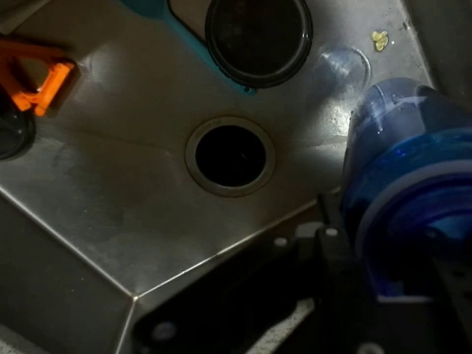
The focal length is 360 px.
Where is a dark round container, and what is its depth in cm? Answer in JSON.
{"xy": [258, 31], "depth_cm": 37.9}
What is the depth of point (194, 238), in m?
0.52
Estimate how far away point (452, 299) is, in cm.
8.7
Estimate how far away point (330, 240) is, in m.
0.12
